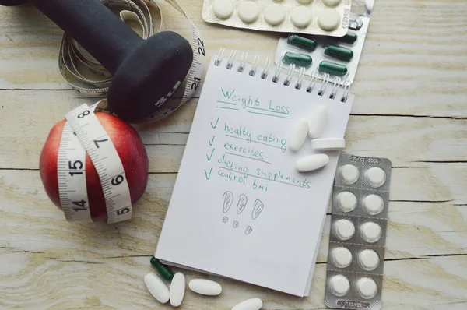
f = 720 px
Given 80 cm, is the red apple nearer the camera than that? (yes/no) Yes.
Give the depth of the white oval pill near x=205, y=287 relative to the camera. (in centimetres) Roughly 49.8 cm.
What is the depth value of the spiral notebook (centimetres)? Roughly 50.4 cm.
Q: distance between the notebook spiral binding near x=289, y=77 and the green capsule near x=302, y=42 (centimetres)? Roughly 2.7 cm.
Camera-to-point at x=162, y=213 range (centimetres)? Roughly 50.7 cm.
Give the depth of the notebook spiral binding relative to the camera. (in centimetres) Roughly 50.7 cm.
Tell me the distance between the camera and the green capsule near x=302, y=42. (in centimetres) Roughly 51.1 cm.
